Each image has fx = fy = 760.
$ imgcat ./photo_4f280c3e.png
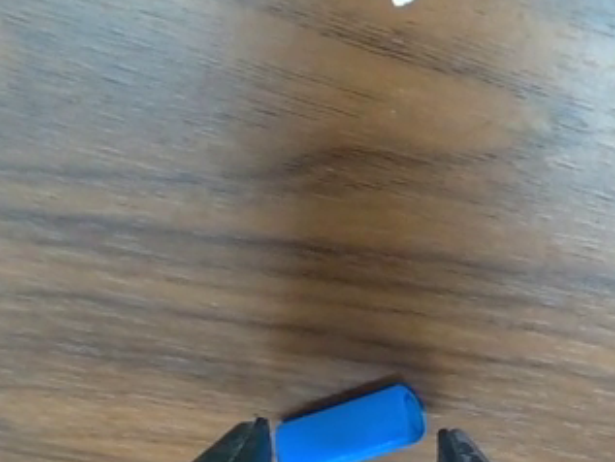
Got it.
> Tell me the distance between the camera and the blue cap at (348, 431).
153 mm
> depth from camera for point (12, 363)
162 mm
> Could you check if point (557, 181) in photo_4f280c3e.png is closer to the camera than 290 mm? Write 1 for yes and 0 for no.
1
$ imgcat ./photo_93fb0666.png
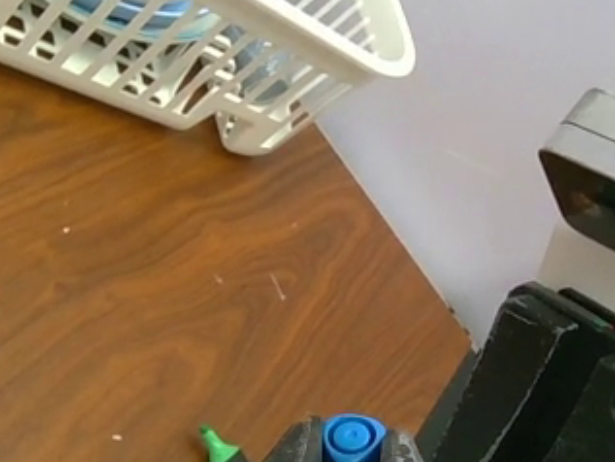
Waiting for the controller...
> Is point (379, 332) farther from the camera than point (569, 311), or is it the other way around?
Point (379, 332)
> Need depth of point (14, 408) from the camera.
408 mm
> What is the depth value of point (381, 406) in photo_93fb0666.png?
632 mm
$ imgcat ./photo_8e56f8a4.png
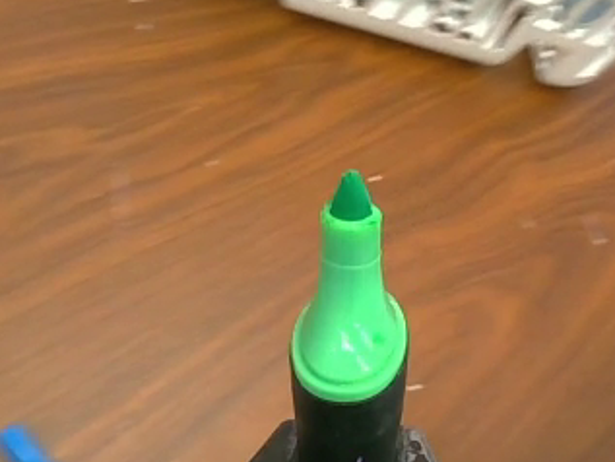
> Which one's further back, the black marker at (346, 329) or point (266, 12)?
Point (266, 12)
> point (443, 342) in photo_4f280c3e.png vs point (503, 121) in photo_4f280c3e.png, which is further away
Point (443, 342) in photo_4f280c3e.png
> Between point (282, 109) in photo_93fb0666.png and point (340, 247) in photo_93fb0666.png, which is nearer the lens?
Point (282, 109) in photo_93fb0666.png
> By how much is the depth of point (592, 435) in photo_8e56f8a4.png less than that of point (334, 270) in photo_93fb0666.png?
230 mm
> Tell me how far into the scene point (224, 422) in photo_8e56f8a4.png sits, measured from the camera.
382 mm
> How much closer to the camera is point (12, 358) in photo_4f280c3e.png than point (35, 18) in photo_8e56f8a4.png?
296 mm
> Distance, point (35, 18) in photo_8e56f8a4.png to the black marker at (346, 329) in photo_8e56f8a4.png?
412 mm
